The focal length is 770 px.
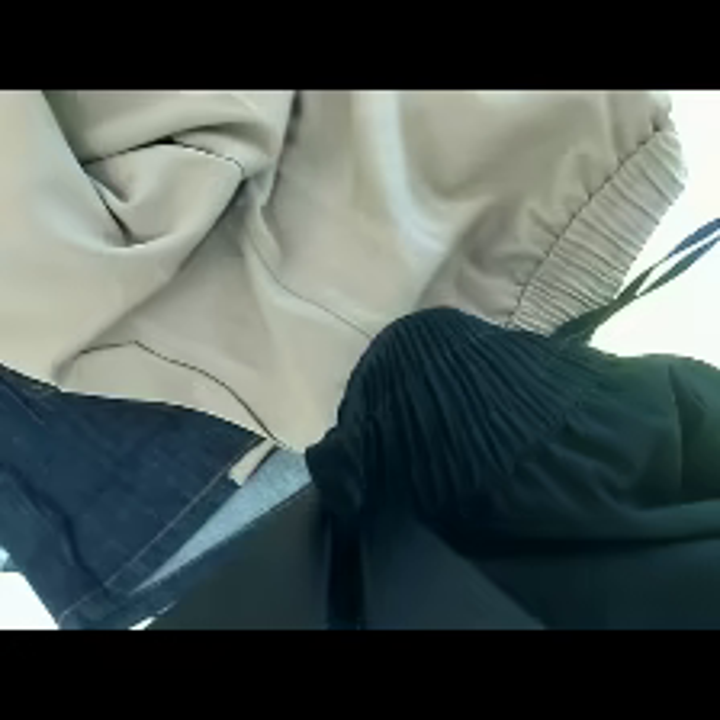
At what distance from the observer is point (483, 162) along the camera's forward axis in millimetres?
433

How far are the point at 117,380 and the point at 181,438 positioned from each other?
6.1 centimetres

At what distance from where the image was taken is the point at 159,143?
0.399 metres

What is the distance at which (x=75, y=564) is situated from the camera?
1.551 feet

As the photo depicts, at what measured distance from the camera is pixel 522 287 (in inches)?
17.67

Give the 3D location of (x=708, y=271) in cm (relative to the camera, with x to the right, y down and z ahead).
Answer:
(21.5, -5.9, 44.5)

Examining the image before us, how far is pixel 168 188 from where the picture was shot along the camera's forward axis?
38.7 cm

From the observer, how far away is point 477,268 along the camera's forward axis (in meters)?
0.444

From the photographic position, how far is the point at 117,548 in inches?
18.65

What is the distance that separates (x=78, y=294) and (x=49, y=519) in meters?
0.164

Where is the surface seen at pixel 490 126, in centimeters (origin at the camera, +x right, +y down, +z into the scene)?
(8.6, -13.7, 43.0)

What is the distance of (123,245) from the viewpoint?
38.5 cm

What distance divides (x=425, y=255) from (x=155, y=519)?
0.230 metres

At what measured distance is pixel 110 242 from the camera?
38.0 cm

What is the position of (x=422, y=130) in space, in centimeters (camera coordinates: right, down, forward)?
(4.9, -13.6, 43.3)

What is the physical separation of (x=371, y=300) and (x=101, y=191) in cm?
14.6

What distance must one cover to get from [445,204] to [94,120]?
191mm

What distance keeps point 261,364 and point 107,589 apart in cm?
17.4
